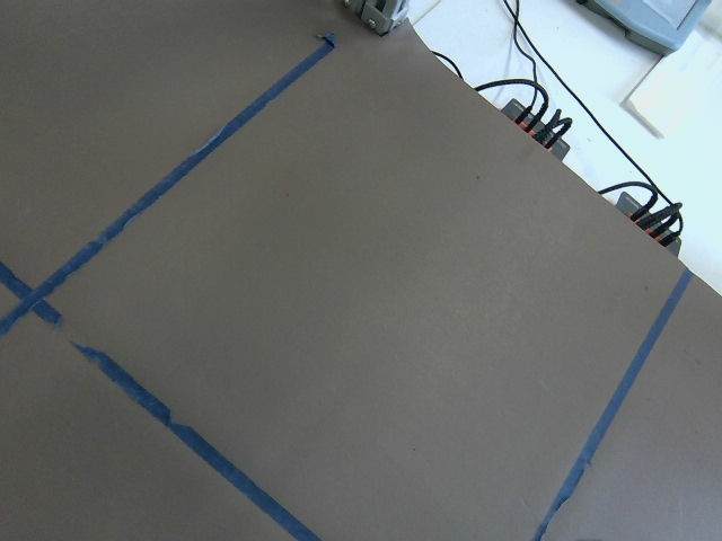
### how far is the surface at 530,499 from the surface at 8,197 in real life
17.7 inches

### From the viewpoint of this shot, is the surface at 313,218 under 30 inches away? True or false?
true

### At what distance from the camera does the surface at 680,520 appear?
16.6 inches

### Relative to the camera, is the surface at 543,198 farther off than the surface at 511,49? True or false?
false

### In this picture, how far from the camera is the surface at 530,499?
15.7 inches

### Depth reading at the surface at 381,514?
14.6 inches

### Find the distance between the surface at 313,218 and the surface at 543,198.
8.6 inches

